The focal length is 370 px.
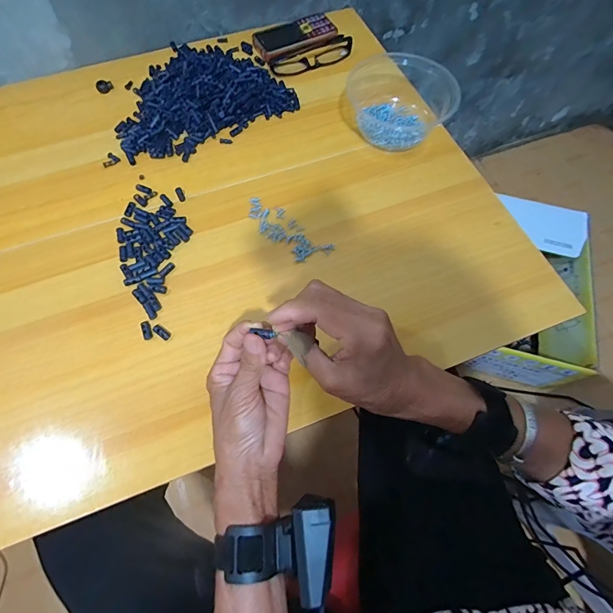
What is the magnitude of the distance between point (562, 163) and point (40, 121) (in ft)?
4.306

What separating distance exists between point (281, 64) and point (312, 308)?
1.526 feet

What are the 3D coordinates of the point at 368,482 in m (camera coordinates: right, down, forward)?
(0.074, 0.215, 0.469)

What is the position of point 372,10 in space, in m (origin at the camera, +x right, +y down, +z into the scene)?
(0.115, -0.522, 0.626)

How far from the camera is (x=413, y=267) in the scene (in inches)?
16.44

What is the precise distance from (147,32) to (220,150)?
24.7 cm

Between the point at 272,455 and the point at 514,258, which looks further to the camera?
the point at 514,258

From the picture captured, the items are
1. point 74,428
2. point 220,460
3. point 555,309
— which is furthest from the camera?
point 555,309

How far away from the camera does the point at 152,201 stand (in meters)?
0.434

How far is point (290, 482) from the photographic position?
765 millimetres

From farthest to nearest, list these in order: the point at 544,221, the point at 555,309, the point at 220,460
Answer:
the point at 544,221 → the point at 555,309 → the point at 220,460

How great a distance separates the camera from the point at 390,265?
1.373ft

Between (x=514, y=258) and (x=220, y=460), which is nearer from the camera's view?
(x=220, y=460)

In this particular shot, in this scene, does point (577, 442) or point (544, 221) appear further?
point (544, 221)

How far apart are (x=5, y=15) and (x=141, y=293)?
43.0 centimetres

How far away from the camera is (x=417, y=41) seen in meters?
0.705

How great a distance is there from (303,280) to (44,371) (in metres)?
0.274

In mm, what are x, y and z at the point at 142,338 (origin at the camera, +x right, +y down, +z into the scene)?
(-169, 32, 373)

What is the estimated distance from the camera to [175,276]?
0.399 meters

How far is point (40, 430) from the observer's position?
0.333 metres

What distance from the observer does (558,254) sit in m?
0.835

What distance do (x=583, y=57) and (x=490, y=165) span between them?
0.346 m

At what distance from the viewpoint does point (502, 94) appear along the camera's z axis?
912 millimetres
